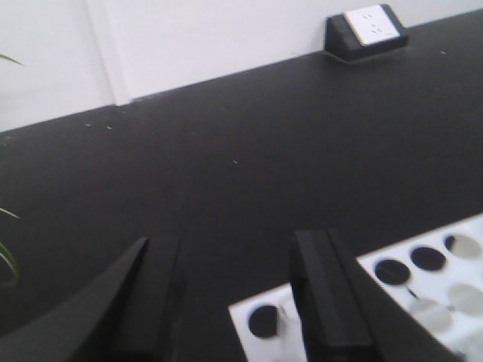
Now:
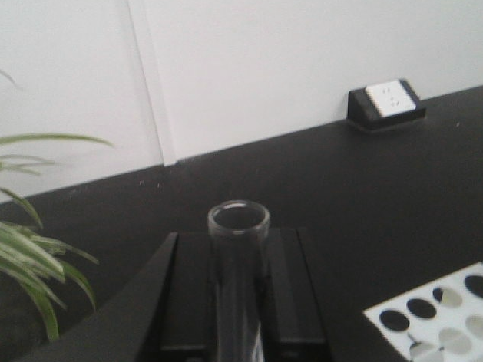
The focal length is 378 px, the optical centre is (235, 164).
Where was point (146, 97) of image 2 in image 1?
[87, 20]
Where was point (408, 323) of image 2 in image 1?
[410, 275]
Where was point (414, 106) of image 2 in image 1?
[397, 34]
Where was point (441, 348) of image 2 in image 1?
[451, 307]
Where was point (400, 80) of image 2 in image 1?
[382, 5]
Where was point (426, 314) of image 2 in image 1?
[433, 266]
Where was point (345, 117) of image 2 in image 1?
[322, 48]
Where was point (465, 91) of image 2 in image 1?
[450, 19]
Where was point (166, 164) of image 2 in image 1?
[118, 104]
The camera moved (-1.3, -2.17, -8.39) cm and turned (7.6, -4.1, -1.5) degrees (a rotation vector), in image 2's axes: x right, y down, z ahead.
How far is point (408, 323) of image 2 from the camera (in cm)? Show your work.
In image 1: (410, 275)
Lens distortion: small
Corrected for the turn = (410, 275) rotated by (-7.6, 4.1, 1.5) degrees = (450, 343)
Shift in x = 450 - 408 = 42 px
Pixels from centre = 450 - 235 = 215 px
Depth = (focal length * move right - pixels from centre * move ahead) / shift = (378 * (-1.3) - 215 * (-8.39)) / 42 = (-491.4 - (-1803.85)) / 42 = 1312.45 / 42 = 31.2 cm
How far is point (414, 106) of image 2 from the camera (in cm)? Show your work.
In image 1: (397, 34)
Lens distortion: small
Corrected for the turn = (397, 34) rotated by (-7.6, 4.1, 1.5) degrees = (426, 89)
Shift in y = 89 - 106 = -17 px
Pixels from centre = 89 - 164 = -75 px
Depth = (focal length * move down - pixels from centre * move ahead) / shift = (378 * (-2.17) - (-75) * (-8.39)) / (-17) = (-820.26 - 629.25) / (-17) = -1449.51 / (-17) = 85.3 cm
